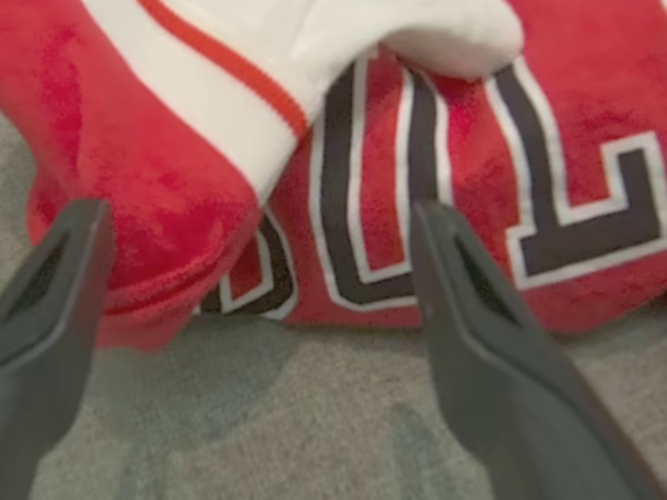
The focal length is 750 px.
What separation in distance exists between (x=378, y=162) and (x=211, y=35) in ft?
0.11

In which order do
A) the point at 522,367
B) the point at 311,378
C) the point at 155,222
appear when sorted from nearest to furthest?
the point at 522,367
the point at 155,222
the point at 311,378

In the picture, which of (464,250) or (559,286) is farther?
(559,286)

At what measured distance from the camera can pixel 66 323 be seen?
79mm

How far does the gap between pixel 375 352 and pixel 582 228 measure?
45 millimetres

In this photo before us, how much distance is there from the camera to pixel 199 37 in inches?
4.53

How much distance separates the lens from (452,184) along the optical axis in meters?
0.12

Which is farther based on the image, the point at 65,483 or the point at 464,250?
the point at 65,483

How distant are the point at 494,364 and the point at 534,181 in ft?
0.16

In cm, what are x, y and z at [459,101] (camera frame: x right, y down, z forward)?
(2.1, -2.5, 12.8)

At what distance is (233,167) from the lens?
0.347 feet

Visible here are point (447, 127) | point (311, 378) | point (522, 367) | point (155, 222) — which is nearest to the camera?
point (522, 367)

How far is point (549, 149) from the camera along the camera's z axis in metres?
0.12

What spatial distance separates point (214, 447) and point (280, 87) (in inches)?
2.63

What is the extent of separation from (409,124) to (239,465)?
0.07m

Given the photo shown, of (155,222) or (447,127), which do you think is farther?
(447,127)

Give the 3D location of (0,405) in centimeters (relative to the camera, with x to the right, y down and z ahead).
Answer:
(-3.2, 1.5, 6.9)

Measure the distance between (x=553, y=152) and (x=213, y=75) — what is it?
0.181ft

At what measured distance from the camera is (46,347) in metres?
0.07

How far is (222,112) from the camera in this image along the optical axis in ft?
0.36

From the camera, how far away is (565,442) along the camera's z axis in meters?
0.07

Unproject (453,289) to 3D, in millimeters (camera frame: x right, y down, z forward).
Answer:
(14, 4, 92)

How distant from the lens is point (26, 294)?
8.4 cm
